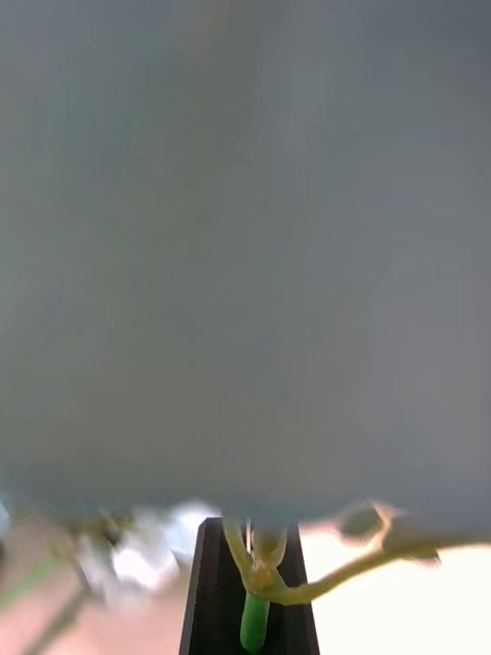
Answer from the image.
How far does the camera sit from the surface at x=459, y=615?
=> 30.2 cm
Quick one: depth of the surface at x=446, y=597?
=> 31.0 cm
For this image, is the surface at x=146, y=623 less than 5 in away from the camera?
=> no
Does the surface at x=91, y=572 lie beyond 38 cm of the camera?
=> no
